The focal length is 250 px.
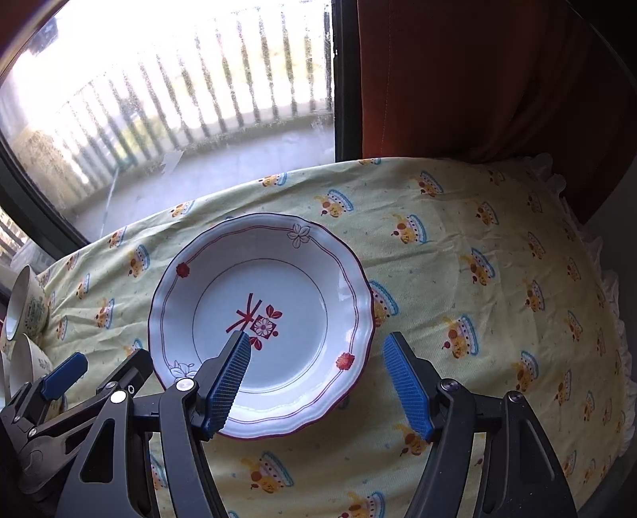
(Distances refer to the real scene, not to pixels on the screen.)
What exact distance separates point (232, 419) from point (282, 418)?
1.39 inches

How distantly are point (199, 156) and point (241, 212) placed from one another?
163.9cm

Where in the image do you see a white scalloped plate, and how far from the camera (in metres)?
[278,279], 0.204 metres

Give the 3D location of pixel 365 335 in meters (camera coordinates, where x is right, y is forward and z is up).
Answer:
(0.032, 0.154, -0.041)

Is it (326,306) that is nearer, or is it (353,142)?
(326,306)

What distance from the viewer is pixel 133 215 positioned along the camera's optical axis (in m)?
1.265

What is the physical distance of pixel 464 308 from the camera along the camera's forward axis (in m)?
0.186

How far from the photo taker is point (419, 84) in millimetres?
200

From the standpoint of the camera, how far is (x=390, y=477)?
0.424 ft

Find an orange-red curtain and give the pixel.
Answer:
(477, 79)

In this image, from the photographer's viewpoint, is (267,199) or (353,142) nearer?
(267,199)

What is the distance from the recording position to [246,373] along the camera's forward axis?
171mm

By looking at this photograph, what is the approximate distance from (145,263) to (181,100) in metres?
1.760

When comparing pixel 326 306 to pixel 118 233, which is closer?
pixel 326 306

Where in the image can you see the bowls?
[28, 307]

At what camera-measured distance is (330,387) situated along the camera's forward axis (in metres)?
0.142

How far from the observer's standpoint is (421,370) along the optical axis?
8.4 cm

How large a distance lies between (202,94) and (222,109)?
0.211 m

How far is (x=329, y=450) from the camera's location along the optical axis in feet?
0.472

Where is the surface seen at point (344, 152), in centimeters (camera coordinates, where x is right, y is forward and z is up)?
(5.6, 43.7, 23.7)
